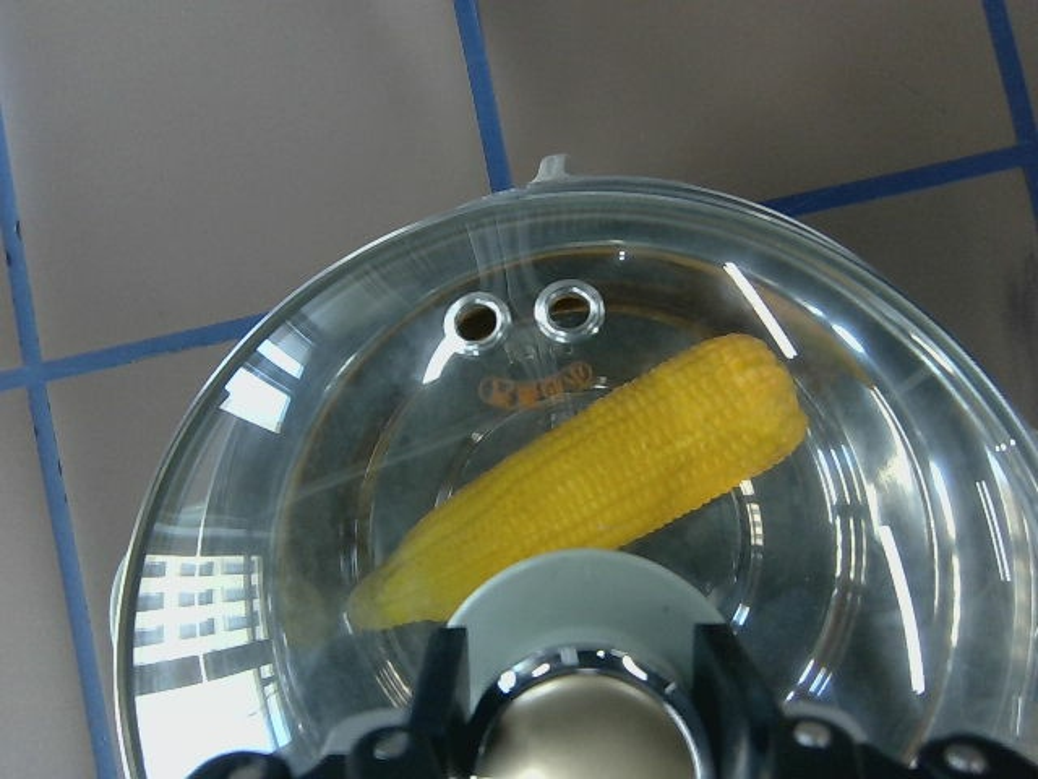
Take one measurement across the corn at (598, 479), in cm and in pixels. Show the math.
Real size ≈ 17.3 cm
Edges: (348, 617), (789, 375)
Size in pixels = √((789 − 348)² + (617 − 375)²) = 503 px
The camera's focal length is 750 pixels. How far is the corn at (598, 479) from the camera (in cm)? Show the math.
Distance = focal length × real size ÷ size in pixels = 750 × 17.3 ÷ 503 = 25.8 cm
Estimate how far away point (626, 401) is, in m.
0.264
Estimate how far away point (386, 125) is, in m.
0.361
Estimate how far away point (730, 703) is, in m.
0.127
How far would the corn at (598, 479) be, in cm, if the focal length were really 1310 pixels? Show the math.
Distance = focal length × real size ÷ size in pixels = 1310 × 17.3 ÷ 503 = 45.1 cm
